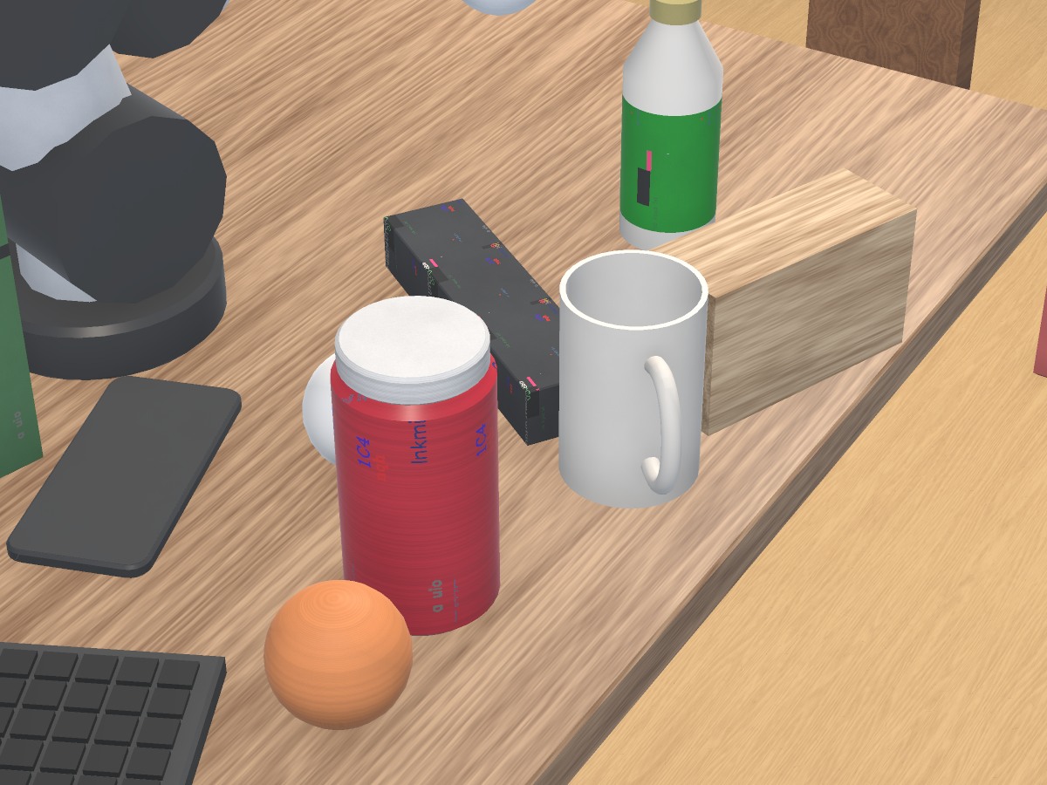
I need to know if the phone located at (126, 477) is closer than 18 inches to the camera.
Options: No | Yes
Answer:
No
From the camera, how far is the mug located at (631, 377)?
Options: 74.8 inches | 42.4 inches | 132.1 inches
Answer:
42.4 inches
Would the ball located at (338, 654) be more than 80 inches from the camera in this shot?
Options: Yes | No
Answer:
No
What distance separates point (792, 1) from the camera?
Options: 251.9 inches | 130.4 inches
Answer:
130.4 inches
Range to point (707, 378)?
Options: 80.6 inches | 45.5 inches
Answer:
45.5 inches
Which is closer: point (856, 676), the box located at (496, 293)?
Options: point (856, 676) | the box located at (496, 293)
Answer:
the box located at (496, 293)
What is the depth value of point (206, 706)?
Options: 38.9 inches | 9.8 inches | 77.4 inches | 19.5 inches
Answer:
38.9 inches
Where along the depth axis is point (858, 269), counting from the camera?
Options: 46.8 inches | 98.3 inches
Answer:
46.8 inches
